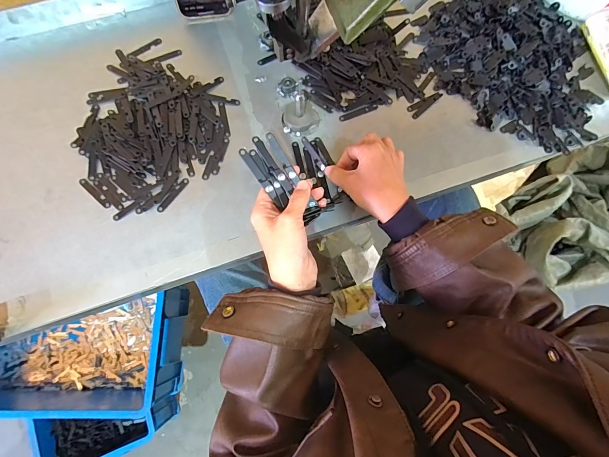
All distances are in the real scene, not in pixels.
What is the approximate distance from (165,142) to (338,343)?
1.043ft

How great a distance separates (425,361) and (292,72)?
385mm

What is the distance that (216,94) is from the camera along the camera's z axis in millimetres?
437

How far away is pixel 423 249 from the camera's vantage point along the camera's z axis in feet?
1.02

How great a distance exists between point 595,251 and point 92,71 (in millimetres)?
1481

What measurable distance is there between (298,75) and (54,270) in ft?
1.26

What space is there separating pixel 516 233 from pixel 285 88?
1.12 meters

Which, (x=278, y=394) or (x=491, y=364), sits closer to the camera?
(x=491, y=364)

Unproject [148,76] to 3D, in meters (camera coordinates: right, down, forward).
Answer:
(-0.210, -0.205, 0.440)

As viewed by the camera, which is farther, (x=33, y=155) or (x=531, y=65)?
(x=531, y=65)

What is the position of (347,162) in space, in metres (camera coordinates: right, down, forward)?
(0.051, -0.078, 0.387)

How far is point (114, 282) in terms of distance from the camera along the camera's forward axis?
0.37 meters

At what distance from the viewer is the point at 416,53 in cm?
46.1

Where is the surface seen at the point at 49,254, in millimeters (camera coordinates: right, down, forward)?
(-295, 30, 378)

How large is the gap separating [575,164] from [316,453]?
1.37 meters

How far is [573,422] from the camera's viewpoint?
0.18 m

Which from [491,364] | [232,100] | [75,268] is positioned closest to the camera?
[491,364]

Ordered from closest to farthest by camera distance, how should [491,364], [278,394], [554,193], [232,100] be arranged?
[491,364], [278,394], [232,100], [554,193]

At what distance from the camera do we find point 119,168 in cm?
40.4

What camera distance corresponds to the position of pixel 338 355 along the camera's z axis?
0.32 metres

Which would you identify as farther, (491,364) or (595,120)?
(595,120)

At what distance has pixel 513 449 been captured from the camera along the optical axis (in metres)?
0.18

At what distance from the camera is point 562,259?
1.18m
